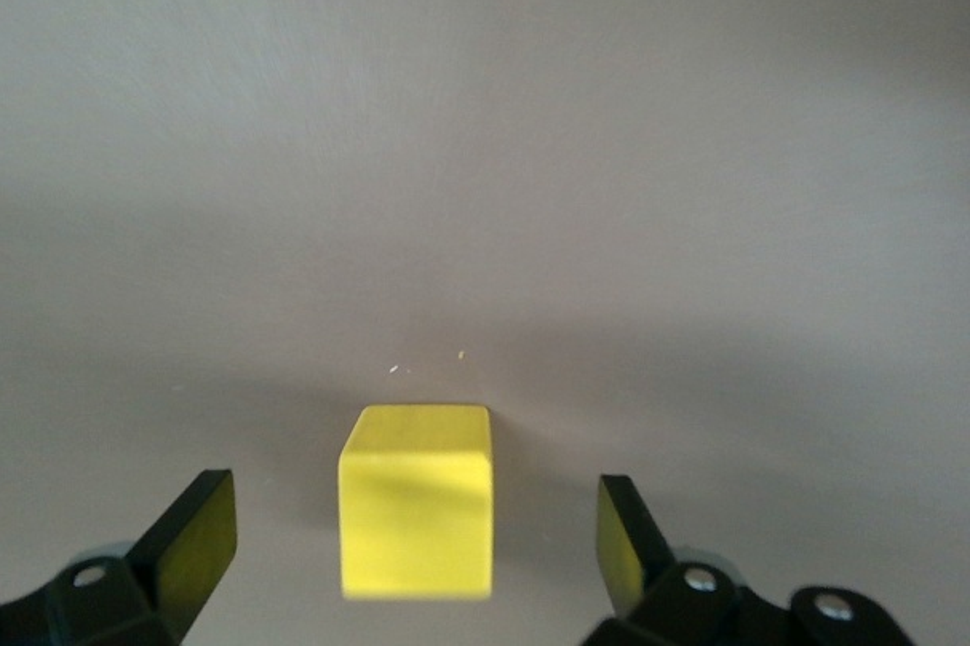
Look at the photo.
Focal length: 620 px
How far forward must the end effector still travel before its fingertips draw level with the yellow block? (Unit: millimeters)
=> It's 34 mm.
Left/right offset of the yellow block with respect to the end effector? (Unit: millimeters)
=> Looks like 3 mm left.
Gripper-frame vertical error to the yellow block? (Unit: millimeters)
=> Move 21 mm down.
